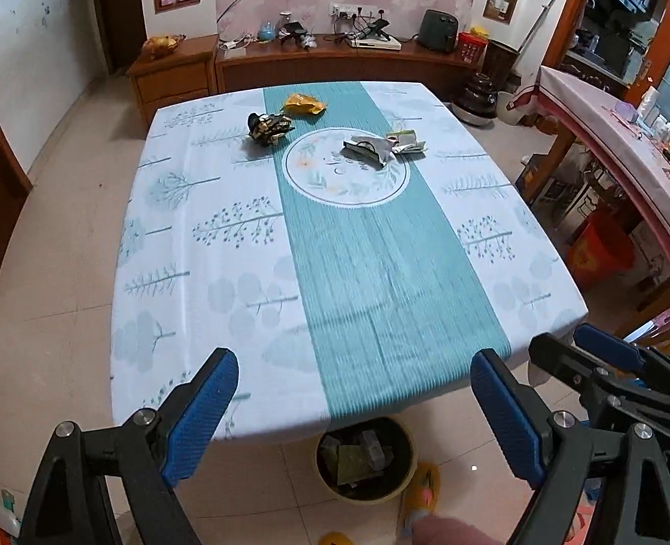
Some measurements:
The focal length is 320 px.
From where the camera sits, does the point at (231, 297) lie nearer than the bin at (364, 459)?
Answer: yes
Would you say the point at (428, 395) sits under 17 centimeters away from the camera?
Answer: no
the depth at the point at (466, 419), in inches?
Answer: I'd estimate 34.5 inches.
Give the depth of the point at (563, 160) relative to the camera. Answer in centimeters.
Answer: Maybe 131.2 centimeters.
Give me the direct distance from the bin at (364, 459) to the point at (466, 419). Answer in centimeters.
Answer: Looks like 38.9 centimeters.
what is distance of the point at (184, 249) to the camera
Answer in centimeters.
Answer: 37.5 centimeters, roughly.
